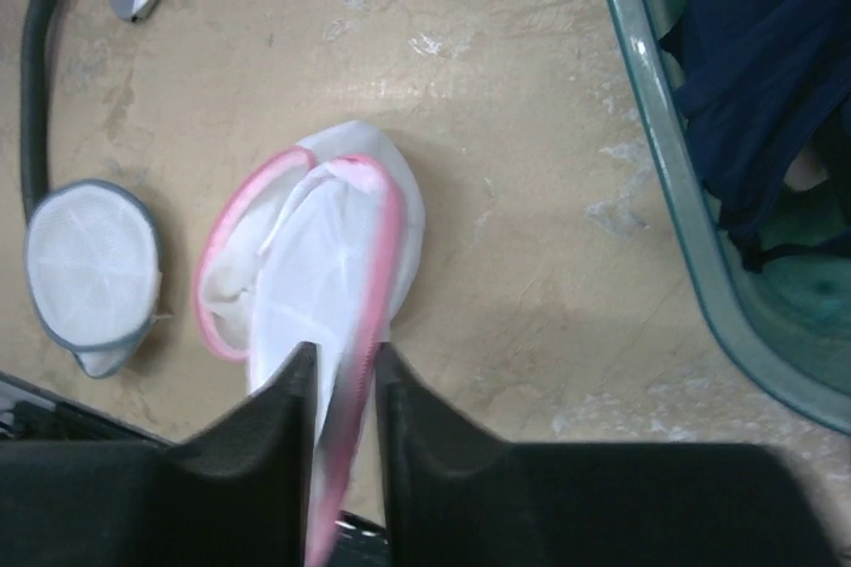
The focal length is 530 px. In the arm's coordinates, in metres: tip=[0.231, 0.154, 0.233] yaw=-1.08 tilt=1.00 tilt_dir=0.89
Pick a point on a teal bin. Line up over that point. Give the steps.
Teal bin: pixel (775, 312)
Going straight down, the gripper lands at: (524, 317)
Offset right in the picture: about 0.131 m
Offset up in the picture: about 0.006 m
Picture right, in the arm's axes = (cos(yaw), sin(yaw)) = (cos(-1.08), sin(-1.08)) = (0.471, -0.882)
Picture up, in the arm's axes = (-sin(yaw), cos(yaw)) = (0.882, 0.471)
Move = offset right * picture right + offset up * picture up = 0.131 * (0.471, -0.882) + 0.006 * (0.882, 0.471) = (0.067, -0.113) m
Target = tip + move = (0.231, 0.154) + (0.067, -0.113) = (0.298, 0.041) m
Length of the move = sqrt(0.067^2 + (-0.113)^2) = 0.131 m
Already lined up (within 0.02 m)? 0.131 >= 0.02, so no
